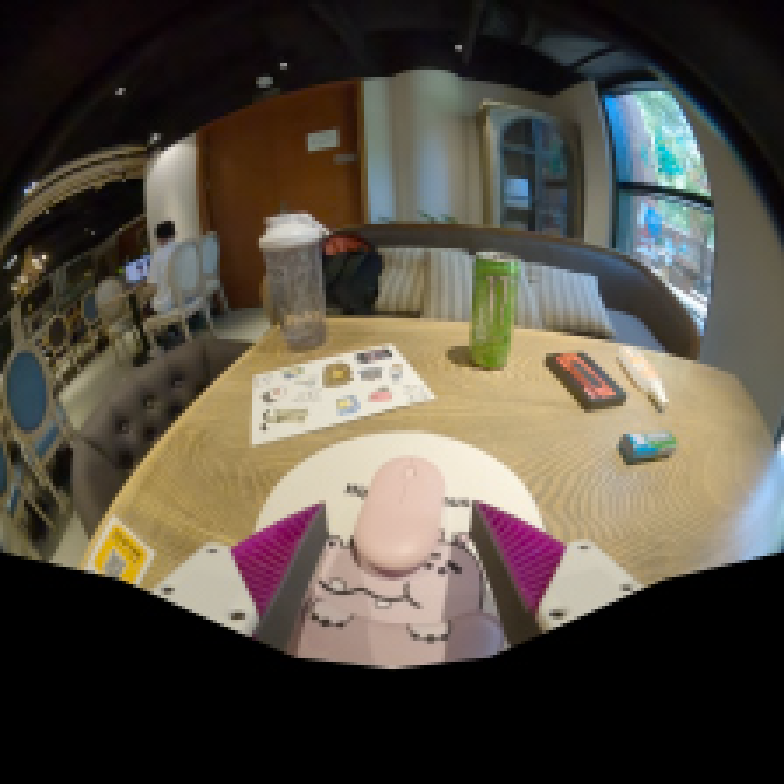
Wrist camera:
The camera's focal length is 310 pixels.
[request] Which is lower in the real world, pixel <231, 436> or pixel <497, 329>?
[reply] pixel <231, 436>
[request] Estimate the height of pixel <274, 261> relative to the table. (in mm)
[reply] 151
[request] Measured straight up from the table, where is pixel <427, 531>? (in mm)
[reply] 23
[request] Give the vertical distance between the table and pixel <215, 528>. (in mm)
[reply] 0
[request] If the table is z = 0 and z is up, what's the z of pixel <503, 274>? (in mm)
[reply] 134
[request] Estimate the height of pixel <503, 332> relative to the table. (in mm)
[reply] 55
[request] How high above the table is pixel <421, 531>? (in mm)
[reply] 24
